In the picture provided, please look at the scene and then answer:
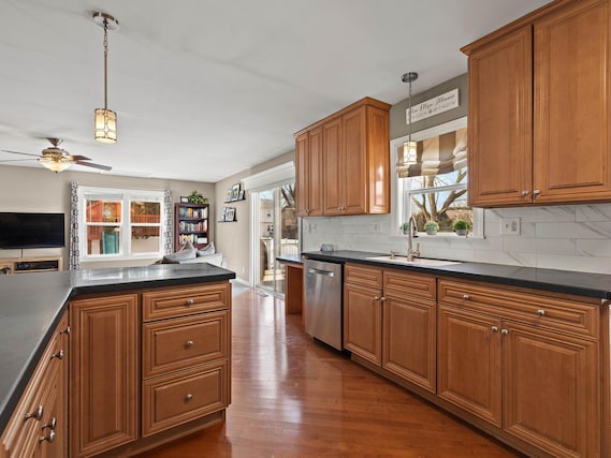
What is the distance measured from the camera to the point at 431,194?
307cm

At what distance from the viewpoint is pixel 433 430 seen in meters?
1.97

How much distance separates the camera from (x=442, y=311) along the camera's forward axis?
2100 mm

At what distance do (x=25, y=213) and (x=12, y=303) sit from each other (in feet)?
22.0

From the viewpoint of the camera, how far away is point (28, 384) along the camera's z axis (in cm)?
85

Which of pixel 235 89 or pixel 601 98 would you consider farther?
pixel 235 89

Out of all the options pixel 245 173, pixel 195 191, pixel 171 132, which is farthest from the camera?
pixel 195 191

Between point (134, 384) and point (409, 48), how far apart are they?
2.71 metres

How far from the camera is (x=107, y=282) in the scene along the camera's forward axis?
1703 mm

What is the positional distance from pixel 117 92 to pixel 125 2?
4.58 ft

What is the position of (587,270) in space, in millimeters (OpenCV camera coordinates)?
(1733, 257, 1926)

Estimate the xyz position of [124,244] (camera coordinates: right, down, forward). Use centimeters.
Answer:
(-422, 35, 777)

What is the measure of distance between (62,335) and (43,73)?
7.86ft

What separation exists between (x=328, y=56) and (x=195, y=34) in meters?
0.92

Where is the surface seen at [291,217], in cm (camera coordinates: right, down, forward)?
(-22, -20, 545)

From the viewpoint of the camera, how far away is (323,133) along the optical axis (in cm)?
373

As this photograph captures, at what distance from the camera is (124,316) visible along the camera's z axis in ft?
5.61

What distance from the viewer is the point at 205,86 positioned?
294 centimetres

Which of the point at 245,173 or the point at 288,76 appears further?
the point at 245,173

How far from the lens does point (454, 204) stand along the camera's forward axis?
9.40ft

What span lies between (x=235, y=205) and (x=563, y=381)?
663 cm

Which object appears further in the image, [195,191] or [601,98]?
[195,191]

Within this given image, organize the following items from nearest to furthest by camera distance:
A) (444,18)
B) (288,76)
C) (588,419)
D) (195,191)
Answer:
(588,419) < (444,18) < (288,76) < (195,191)
